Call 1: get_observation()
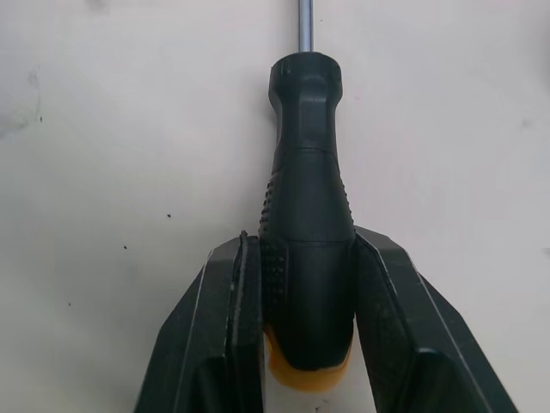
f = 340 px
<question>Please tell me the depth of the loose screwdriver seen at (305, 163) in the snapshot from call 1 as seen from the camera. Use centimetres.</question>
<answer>8.5</answer>
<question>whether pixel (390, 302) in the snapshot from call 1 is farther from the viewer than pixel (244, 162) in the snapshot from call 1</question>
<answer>No</answer>
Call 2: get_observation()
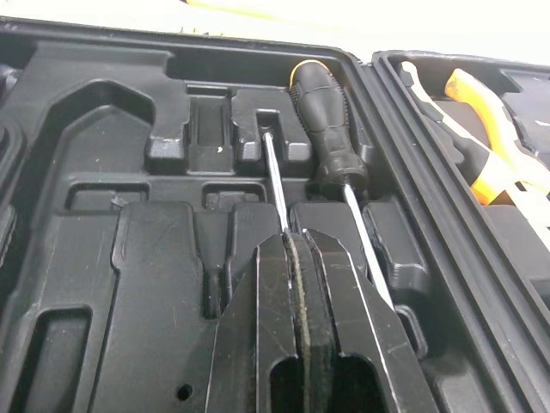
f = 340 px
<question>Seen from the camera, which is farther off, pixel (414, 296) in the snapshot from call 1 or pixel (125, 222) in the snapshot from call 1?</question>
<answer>pixel (125, 222) in the snapshot from call 1</answer>
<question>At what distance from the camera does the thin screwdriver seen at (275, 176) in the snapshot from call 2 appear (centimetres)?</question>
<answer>13.5</answer>
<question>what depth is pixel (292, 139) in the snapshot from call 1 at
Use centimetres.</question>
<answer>8.8</answer>
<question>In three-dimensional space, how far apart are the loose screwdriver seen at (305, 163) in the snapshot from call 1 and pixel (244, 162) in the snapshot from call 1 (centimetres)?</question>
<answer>2.6</answer>
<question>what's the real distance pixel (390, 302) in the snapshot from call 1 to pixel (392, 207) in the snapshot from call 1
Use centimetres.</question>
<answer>4.4</answer>
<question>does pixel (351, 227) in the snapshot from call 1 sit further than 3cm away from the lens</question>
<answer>Yes</answer>
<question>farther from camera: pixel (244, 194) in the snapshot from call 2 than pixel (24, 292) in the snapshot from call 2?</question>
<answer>Yes</answer>
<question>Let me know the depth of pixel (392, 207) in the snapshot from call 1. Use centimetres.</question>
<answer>10.1</answer>
